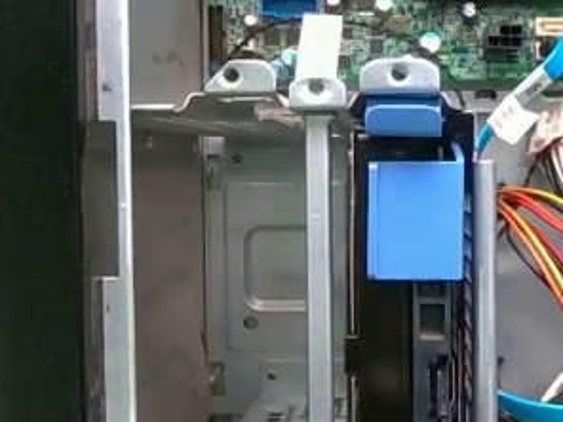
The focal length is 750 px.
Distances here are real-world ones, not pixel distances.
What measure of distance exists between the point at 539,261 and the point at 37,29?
6.61 inches

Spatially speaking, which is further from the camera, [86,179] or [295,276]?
[295,276]

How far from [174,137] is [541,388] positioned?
185 millimetres

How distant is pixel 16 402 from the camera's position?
0.161 metres

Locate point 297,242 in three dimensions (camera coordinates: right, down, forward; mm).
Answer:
(8, 13, 327)

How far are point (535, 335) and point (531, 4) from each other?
0.457 ft

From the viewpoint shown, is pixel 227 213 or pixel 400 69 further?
pixel 227 213

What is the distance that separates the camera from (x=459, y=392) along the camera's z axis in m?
0.172

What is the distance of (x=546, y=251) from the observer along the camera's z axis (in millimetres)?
244

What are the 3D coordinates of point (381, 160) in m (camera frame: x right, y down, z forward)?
(0.022, -0.011, 0.165)

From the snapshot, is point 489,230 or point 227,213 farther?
point 227,213

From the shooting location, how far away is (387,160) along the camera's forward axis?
16.5 cm

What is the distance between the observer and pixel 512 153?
0.303m

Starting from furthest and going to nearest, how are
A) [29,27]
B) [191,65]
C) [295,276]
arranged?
[295,276], [191,65], [29,27]

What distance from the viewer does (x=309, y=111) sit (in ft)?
0.551

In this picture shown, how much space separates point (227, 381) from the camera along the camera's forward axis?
0.333 meters

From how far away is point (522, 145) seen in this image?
0.989 feet

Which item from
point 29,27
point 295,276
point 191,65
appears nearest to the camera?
point 29,27

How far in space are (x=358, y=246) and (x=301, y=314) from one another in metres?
0.163

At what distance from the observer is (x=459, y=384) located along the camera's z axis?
17.2cm

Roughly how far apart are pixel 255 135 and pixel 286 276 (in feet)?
0.201

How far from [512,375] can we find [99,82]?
0.746 ft

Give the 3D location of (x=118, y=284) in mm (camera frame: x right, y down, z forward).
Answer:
(-33, 15, 164)
